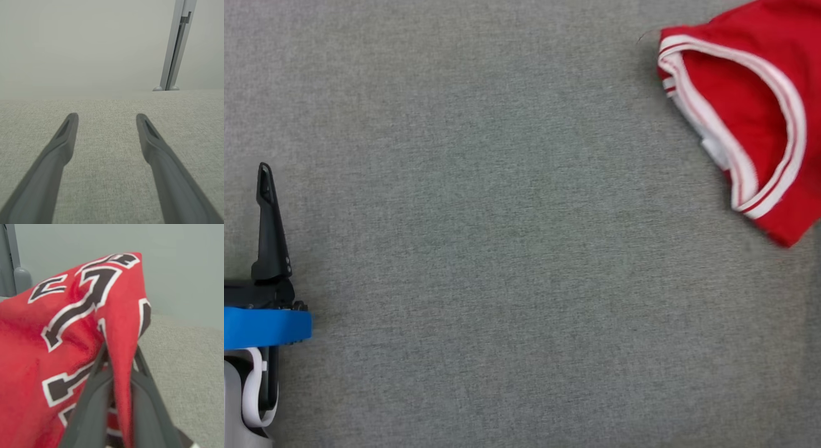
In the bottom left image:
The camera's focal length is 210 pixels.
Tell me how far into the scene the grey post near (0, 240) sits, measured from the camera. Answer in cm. It's roughly 45.3 centimeters from the lens.
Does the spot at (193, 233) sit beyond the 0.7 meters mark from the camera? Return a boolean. False
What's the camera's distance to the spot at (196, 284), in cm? 52.6 centimeters or so.
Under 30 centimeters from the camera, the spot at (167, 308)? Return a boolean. False
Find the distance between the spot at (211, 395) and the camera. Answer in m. 0.207 meters or so.
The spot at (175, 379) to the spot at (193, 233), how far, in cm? It's about 36.4 centimeters.
